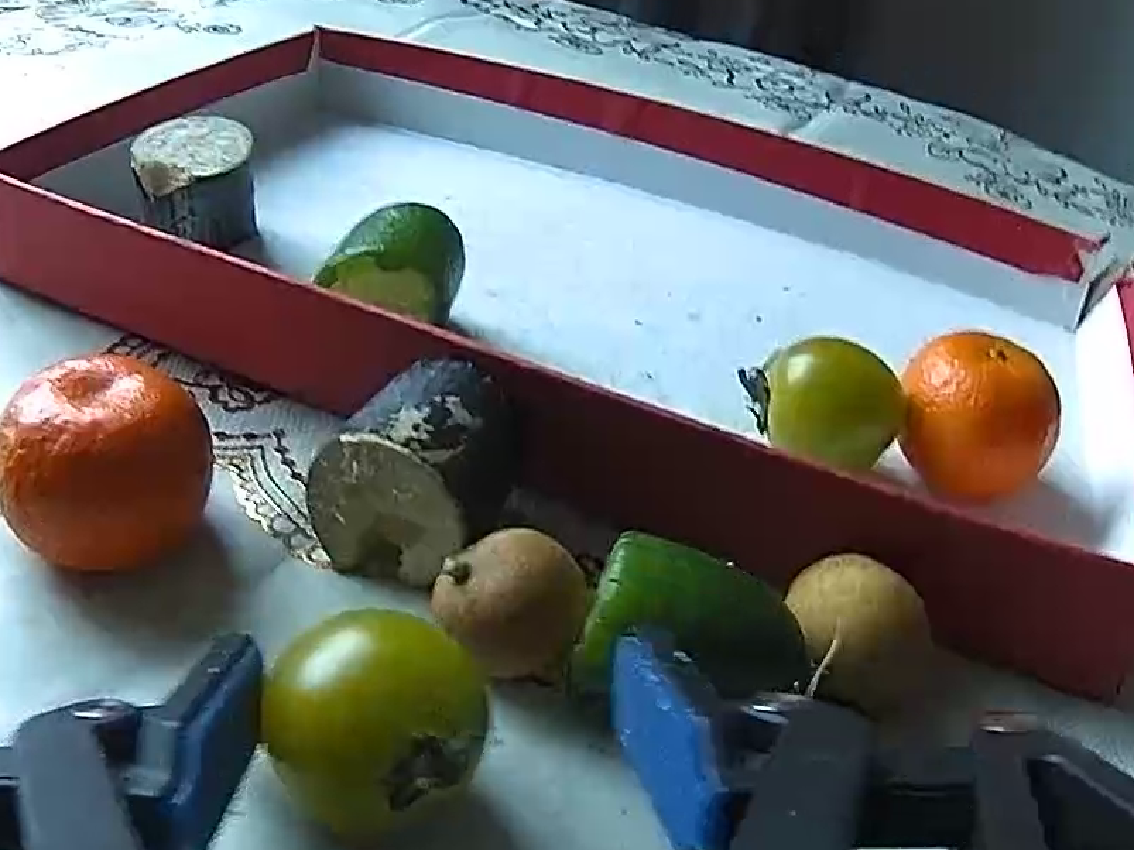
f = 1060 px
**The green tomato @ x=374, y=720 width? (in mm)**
approximately 32 millimetres

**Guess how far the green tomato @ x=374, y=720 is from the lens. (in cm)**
approximately 14.3 centimetres

